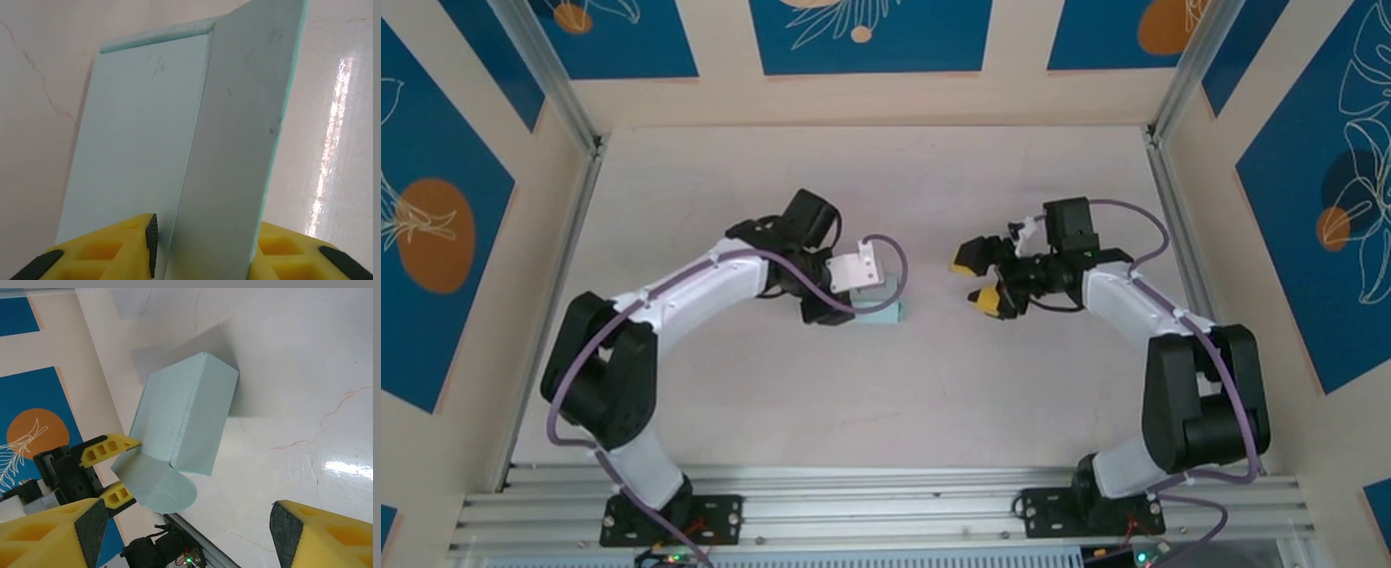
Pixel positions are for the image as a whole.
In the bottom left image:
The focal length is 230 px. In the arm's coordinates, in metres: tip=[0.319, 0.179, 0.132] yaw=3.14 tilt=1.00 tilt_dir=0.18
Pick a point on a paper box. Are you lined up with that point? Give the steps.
Paper box: at (186, 417)
Going straight down, the gripper lands at: (345, 421)
Error right in the image ≈ -0.087 m
Error up in the image ≈ -0.022 m
Image right, in the arm's axes = (cos(yaw), sin(yaw)) = (cos(3.14), sin(3.14)) = (-1.000, 0.002)
Image up, in the arm's axes = (-sin(yaw), cos(yaw)) = (-0.002, -1.000)
Move = error right * image right + error up * image up = -0.087 * (-1.000, 0.002) + (-0.022) * (-0.002, -1.000) = (0.087, 0.022) m
New position = tip + move = (0.319, 0.179) + (0.087, 0.022) = (0.406, 0.201) m
Length of the move = sqrt(0.087^2 + 0.022^2) = 0.090 m
Lined up (within 0.02 m)? 0.090 >= 0.02, so no
